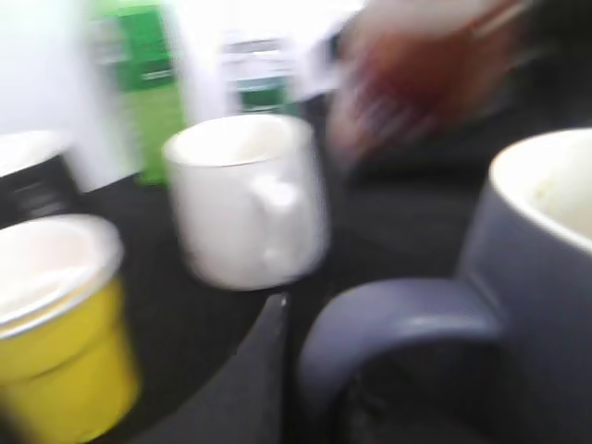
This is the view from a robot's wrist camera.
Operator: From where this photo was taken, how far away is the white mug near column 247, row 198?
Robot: 25.4cm
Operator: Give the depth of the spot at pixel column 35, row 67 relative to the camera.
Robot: 38.6cm
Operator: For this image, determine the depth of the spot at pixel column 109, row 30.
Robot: 35.7cm
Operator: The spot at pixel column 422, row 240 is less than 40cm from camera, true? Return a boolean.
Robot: true
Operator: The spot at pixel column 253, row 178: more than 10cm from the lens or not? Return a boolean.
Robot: true
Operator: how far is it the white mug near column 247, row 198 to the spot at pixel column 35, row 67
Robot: 25.8cm
